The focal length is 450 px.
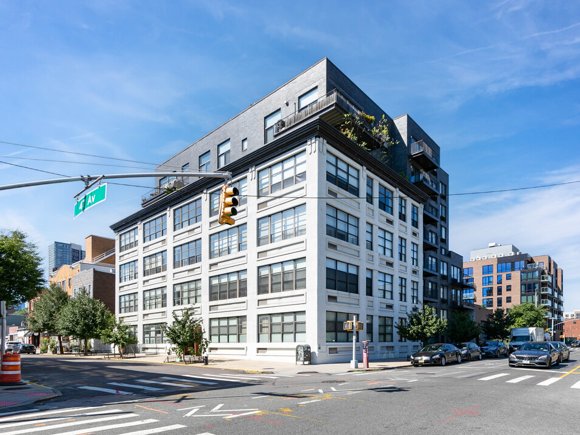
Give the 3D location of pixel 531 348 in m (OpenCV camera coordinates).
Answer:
(13.69, 7.44, 25.17)

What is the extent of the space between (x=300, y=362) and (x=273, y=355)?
13.2 feet

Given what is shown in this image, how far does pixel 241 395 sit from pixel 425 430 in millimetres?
6778

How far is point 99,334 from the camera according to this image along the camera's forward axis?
155 feet

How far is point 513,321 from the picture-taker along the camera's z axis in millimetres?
74945

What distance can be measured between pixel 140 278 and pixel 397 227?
29.2 m

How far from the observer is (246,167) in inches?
1468

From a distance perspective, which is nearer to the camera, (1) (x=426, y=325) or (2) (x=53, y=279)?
(1) (x=426, y=325)

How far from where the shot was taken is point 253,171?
3654 cm

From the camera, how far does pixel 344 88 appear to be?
37.1m

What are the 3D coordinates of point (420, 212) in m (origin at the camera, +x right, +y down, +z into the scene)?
(13.40, -0.48, 45.92)

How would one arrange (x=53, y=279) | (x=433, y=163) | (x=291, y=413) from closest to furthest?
(x=291, y=413)
(x=433, y=163)
(x=53, y=279)

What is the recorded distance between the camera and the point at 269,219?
34689mm

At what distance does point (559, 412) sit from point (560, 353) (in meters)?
20.4

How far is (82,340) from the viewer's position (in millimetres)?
59513

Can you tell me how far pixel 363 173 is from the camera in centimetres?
3633

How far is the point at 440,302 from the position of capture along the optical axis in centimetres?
5388

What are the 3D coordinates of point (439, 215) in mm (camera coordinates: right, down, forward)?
(18235, -196, 54561)

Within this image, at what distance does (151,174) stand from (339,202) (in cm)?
2124

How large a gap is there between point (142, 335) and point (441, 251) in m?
36.5

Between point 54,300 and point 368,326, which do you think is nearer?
point 368,326

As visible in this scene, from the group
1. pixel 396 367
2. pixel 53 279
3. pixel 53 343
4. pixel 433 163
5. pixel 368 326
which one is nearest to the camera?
pixel 396 367
